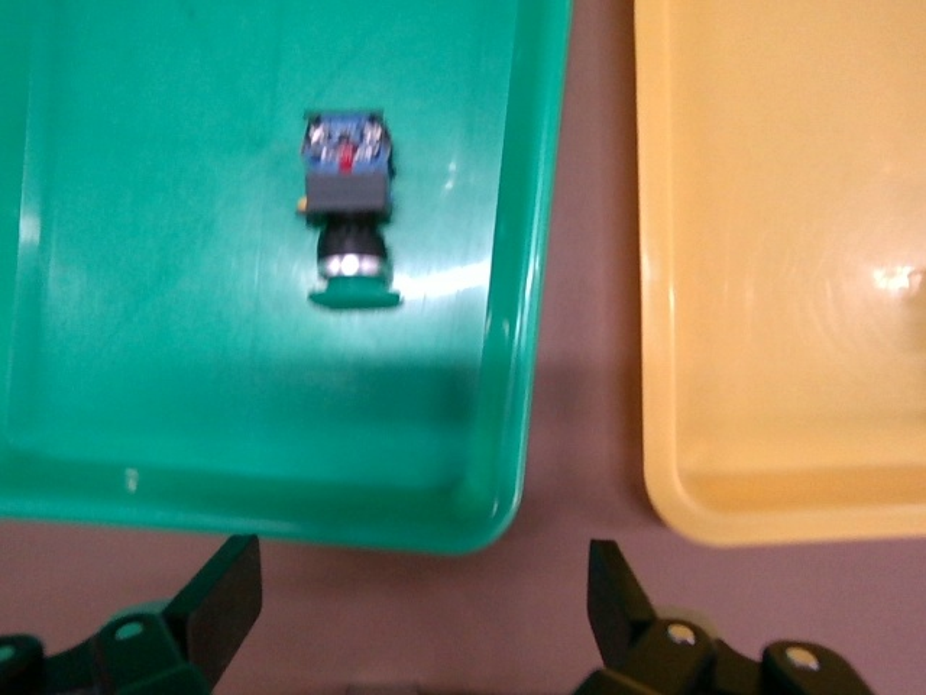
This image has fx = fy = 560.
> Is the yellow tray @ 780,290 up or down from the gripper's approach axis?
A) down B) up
B) up
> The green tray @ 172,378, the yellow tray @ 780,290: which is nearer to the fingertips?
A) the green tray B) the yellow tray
A) the green tray
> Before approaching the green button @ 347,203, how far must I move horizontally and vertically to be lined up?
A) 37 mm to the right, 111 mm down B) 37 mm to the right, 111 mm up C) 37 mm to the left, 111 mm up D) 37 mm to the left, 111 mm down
C) 37 mm to the left, 111 mm up
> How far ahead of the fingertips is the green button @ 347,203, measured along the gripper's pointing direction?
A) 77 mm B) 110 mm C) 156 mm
A) 77 mm
